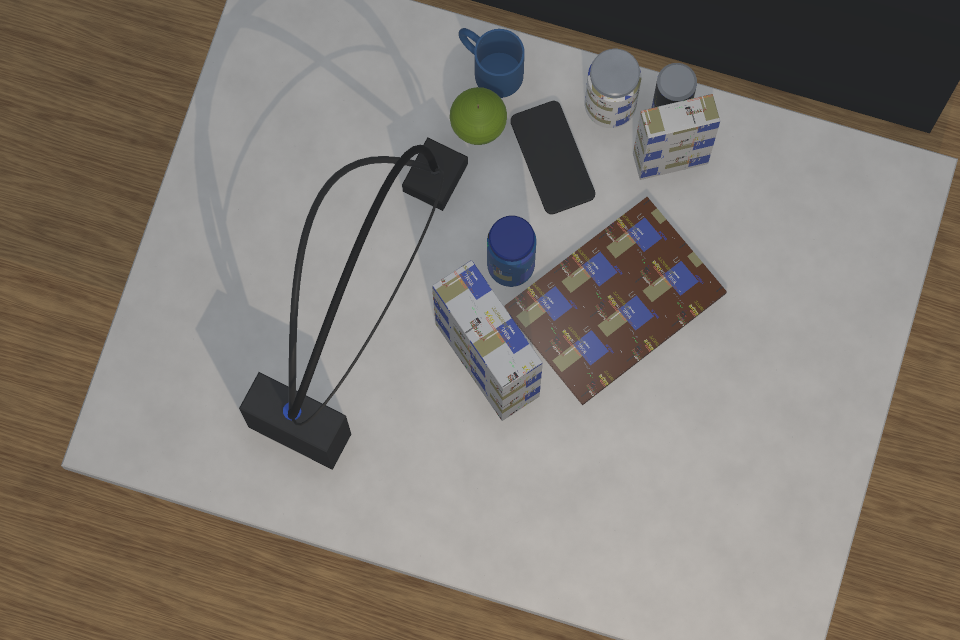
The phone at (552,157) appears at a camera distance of 3.32 meters.
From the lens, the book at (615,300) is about 3.26 meters away.
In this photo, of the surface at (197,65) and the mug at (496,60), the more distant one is the surface at (197,65).
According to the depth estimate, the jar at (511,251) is 3.15 meters from the camera.
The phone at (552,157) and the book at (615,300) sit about 0.22 meters from each other.
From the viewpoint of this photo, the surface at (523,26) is 4.08 meters away.
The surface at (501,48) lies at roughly 3.34 meters from the camera.
